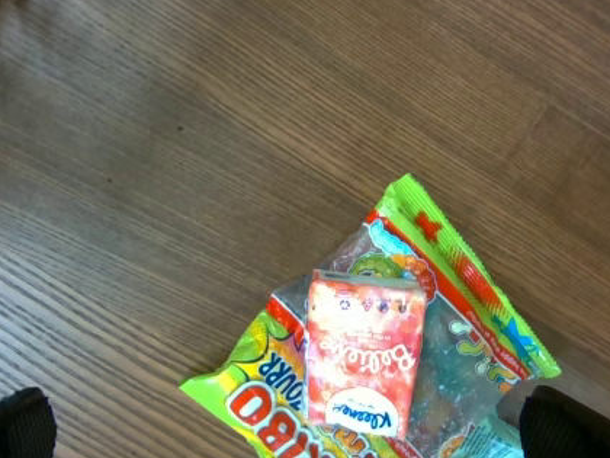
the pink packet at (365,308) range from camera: 20.7 cm
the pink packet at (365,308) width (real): 5.0 cm
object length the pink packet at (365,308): 7.2 cm
